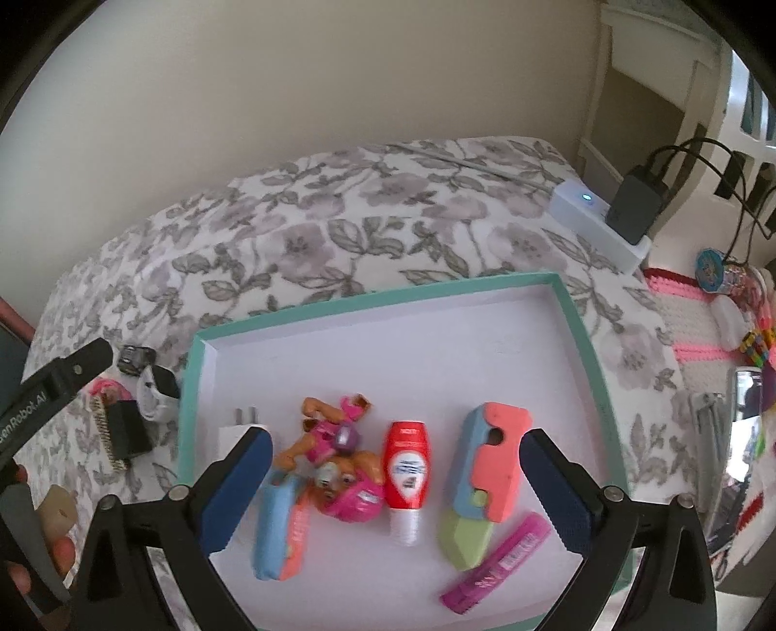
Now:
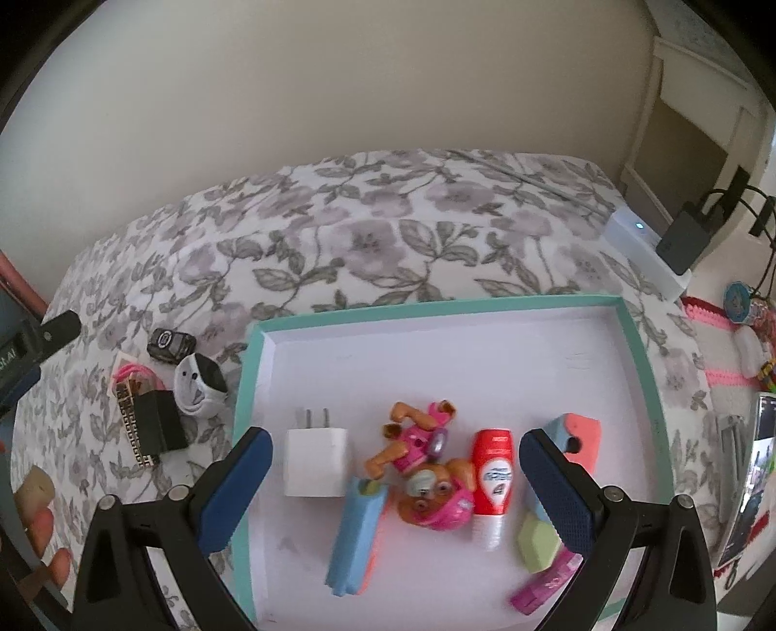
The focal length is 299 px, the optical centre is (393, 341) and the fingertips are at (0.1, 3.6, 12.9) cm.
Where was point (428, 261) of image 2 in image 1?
[354, 258]
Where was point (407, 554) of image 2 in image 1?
[332, 544]
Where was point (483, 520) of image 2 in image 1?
[399, 513]
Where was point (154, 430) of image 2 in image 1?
[123, 437]
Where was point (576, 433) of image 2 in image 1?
[497, 423]
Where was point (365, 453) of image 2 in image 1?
[282, 446]
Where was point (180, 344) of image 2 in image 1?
[141, 358]
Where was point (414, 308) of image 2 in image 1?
[334, 305]
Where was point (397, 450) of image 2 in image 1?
[306, 443]
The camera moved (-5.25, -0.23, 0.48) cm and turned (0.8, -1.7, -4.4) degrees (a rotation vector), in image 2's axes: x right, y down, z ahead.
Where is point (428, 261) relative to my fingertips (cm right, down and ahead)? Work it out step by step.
Same point in image 1: (354, 258)
Lens distortion: small
Corrected for the turn = (354, 258) rotated by (-0.8, 1.7, 4.4) degrees = (369, 260)
Shift in x = 369 - 428 = -59 px
Pixels from centre = 369 - 393 = -24 px
Depth = (focal length × move right - pixels from centre × move ahead) / shift = (299 × (-5.25) - (-24) × 0.48) / (-59) = (-1569.75 - (-11.52)) / (-59) = -1558.23 / (-59) = 26.4 cm
Right of the camera ≈ 3.2 cm
Down from the camera ≈ -7.3 cm
From the fingertips = (right, down, depth) - fingertips = (3.2, -7.3, 26.4) - (0.1, 3.6, 12.9) = (3.1, -10.9, 13.5) cm
Between the fingers? no
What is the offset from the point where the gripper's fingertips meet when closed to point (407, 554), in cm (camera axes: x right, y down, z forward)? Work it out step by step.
Same point in image 1: (332, 544)
Lens distortion: too large to triangulate
Depth ≈ 15.1 cm
Right of the camera ≈ 0.9 cm
Down from the camera ≈ 13.1 cm
From the fingertips = (right, down, depth) - fingertips = (0.9, 13.1, 15.1) - (0.1, 3.6, 12.9) = (0.8, 9.5, 2.2) cm
Between the fingers? no
